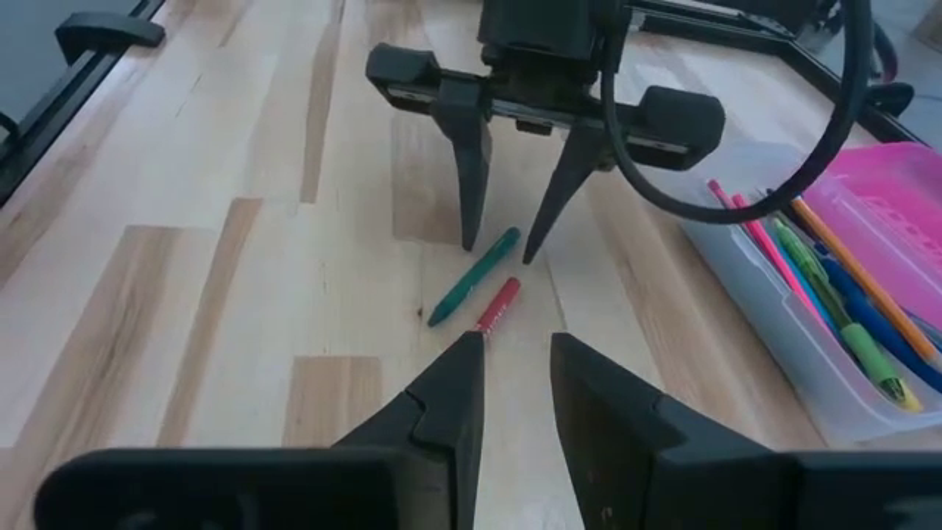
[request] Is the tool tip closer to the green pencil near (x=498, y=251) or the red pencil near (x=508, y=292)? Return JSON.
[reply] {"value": "red pencil"}
